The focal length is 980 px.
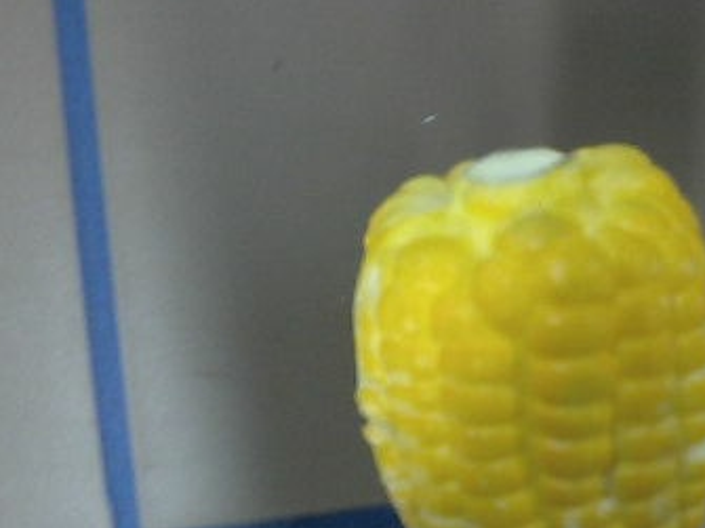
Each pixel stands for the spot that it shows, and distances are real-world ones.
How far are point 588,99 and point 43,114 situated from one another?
17.7 centimetres

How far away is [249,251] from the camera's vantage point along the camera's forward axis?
0.329 m

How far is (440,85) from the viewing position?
31.9cm

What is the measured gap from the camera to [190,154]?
32.4 centimetres

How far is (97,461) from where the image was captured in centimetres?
34.2

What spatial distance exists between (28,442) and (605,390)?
266 millimetres

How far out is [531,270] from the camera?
117 mm

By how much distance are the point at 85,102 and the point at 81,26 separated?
0.024m

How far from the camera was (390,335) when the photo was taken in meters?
0.125

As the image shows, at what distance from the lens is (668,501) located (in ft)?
0.407

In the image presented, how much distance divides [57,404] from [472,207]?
24.8 centimetres

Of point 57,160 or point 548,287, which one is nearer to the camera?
point 548,287

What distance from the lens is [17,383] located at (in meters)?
0.338

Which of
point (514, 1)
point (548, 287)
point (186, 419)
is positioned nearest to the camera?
point (548, 287)

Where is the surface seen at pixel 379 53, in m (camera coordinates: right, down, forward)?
(0.009, -0.069, 0.317)

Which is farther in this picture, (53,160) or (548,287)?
(53,160)

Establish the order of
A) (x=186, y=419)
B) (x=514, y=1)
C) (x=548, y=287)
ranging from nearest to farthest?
(x=548, y=287)
(x=514, y=1)
(x=186, y=419)

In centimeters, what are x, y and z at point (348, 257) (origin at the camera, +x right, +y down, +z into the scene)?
(-0.1, -0.2, 32.9)

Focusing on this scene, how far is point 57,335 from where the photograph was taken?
0.335 m

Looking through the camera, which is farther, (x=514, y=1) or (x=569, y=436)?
(x=514, y=1)

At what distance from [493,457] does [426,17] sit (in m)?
0.220

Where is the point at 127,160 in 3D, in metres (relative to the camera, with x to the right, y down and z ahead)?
(-0.072, -0.034, 0.325)
